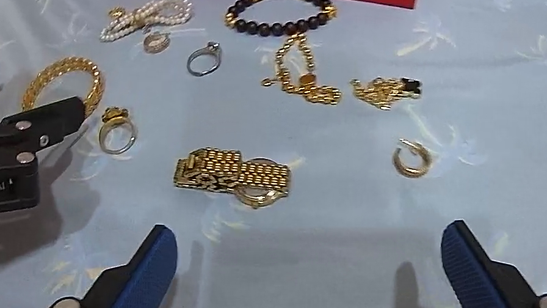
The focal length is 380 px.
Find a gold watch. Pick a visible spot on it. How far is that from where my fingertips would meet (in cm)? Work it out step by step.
Where the fingertips would meet: at (313, 234), depth ≈ 12.9 cm
Gold watch: at (234, 178), depth ≈ 15.5 cm
Ahead = object depth − fingertip depth = 15.5 − 12.9 = 2.6 cm
Right of the fingertips ≈ -3.3 cm
Down from the fingertips ≈ -1.7 cm
Straight-line distance = √(ahead² + right² + down²) = √(2.6² + (-3.3)² + (-1.7)²) = 4.5 cm
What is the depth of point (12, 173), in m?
0.098
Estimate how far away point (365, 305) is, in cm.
13.0
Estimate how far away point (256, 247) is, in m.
0.145
